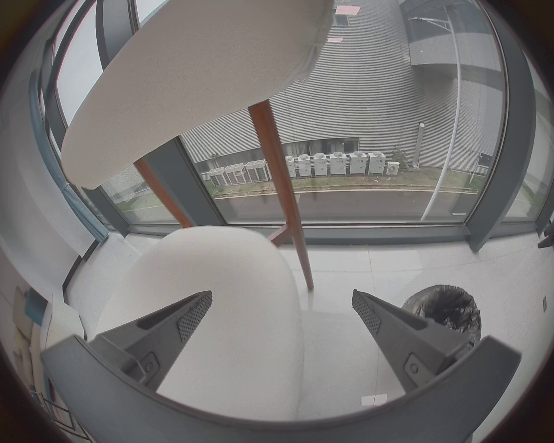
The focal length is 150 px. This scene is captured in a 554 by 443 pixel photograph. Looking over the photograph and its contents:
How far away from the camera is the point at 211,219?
0.769 meters

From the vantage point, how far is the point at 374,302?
0.068 meters

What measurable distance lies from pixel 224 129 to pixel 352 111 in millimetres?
447

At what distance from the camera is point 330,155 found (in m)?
0.499

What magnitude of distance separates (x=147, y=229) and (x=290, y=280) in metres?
1.544

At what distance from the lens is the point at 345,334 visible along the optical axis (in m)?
0.420

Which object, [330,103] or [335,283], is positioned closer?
[330,103]

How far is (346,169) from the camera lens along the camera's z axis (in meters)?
0.527

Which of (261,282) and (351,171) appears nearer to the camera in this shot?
(261,282)

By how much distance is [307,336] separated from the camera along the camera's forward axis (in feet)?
1.470

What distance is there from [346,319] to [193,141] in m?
0.926

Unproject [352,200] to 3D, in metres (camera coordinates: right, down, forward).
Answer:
(0.341, -0.098, 0.629)

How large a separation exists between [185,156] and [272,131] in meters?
0.593

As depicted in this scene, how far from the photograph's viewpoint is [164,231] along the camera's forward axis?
1.016 metres

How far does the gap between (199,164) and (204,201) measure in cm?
18.8

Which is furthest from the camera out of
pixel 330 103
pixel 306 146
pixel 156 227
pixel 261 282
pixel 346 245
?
pixel 156 227

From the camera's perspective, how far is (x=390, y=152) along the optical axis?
1.406ft

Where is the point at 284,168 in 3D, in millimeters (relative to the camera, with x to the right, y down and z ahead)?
(11, -78, 211)

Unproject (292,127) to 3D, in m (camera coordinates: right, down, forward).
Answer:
(0.051, -0.318, 0.451)

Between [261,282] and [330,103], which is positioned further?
[330,103]

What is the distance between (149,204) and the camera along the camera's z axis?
94.4 cm

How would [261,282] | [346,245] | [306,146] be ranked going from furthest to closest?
[346,245]
[306,146]
[261,282]

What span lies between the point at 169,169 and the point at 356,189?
2.548ft
